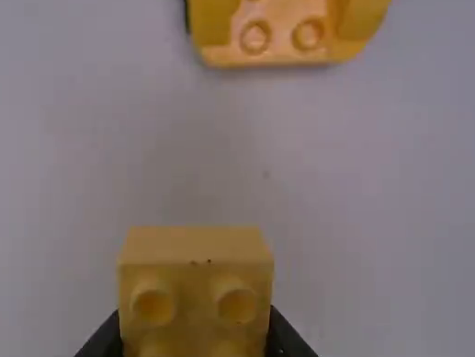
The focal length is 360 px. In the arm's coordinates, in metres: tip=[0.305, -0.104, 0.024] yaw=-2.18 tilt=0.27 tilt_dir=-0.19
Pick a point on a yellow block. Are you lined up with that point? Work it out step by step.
Yellow block: pixel (195, 249)
Going straight down, the gripper lands at: (195, 327)
Offset right in the image ≈ 0.002 m
Offset up in the image ≈ 0.026 m
Image right, in the arm's axes = (cos(yaw), sin(yaw)) = (cos(-2.18), sin(-2.18)) = (-0.572, -0.820)
Image up, in the arm's axes = (-sin(yaw), cos(yaw)) = (0.820, -0.572)
Move = offset right × image right + offset up × image up = 0.002 × (-0.572, -0.820) + 0.026 × (0.820, -0.572) = (0.020, -0.017) m
New position = tip + move = (0.305, -0.104) + (0.020, -0.017) = (0.325, -0.121) m
Distance to move = √(0.020² + (-0.017)²) = 0.026 m
Lined up (within 0.02 m)? 0.026 ≥ 0.02, so no
